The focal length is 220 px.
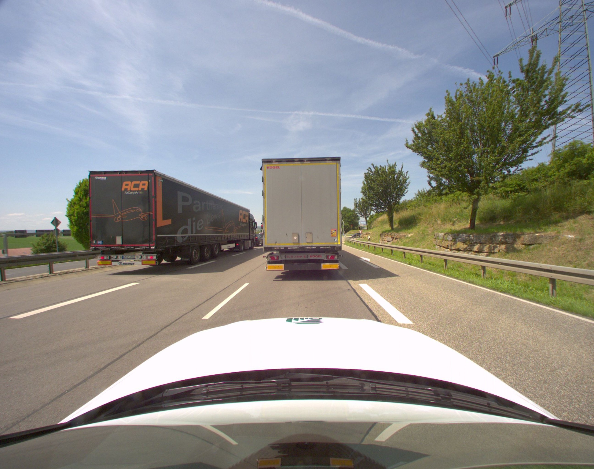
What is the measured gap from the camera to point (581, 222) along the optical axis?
8223mm

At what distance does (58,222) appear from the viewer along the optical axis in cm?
1712

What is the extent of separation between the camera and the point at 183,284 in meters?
6.90

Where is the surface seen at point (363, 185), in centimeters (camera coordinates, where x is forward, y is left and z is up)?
(2325, -647, 492)

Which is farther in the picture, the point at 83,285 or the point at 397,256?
the point at 397,256

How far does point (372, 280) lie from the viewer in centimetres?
720

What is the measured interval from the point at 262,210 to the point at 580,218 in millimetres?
11890

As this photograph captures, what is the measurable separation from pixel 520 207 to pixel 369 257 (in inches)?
317

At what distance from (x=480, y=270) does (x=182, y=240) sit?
1271 centimetres

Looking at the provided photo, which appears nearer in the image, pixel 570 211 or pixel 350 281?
pixel 350 281

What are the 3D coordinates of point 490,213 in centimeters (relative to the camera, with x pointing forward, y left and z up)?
(1301, -1110, 116)

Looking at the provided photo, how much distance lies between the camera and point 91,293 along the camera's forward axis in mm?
5819

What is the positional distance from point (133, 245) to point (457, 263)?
1366 cm

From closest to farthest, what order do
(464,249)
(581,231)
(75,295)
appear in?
(75,295) → (581,231) → (464,249)

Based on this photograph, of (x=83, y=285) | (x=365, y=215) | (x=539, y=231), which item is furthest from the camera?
(x=365, y=215)

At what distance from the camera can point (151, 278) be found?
27.0 ft

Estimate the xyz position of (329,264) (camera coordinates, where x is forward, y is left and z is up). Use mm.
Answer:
(7268, -914, -1002)

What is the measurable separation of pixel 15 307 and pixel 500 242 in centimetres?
1570

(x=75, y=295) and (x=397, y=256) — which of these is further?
(x=397, y=256)

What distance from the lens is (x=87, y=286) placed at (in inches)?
263

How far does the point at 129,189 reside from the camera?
843cm

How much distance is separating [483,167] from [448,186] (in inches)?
83.4

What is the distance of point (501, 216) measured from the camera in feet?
40.5
